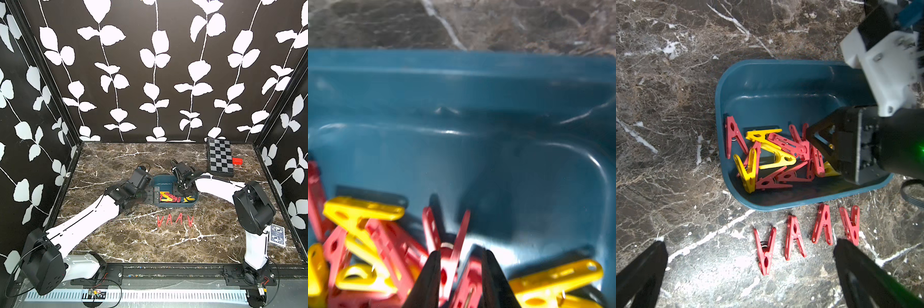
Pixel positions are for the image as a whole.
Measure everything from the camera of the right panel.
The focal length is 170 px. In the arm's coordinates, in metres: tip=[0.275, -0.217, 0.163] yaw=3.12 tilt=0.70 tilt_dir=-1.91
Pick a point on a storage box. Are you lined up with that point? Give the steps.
Storage box: at (772, 88)
Spot straight below the gripper: (721, 209)
Gap right in the picture ≈ 0.073 m
Gap up in the picture ≈ 0.167 m
Picture right, in the arm's axes = (cos(yaw), sin(yaw)) = (cos(3.12), sin(3.12)) = (-1.000, 0.022)
Picture up, in the arm's axes = (-sin(yaw), cos(yaw)) = (-0.022, -1.000)
Move = gap right × picture right + gap up × picture up = 0.073 × (-1.000, 0.022) + 0.167 × (-0.022, -1.000) = (-0.077, -0.165) m
New position = tip + move = (0.275, -0.217) + (-0.077, -0.165) = (0.198, -0.382) m
Distance to move = √((-0.077)² + (-0.165)²) = 0.182 m
Lined up (within 0.02 m)? 0.182 ≥ 0.02, so no
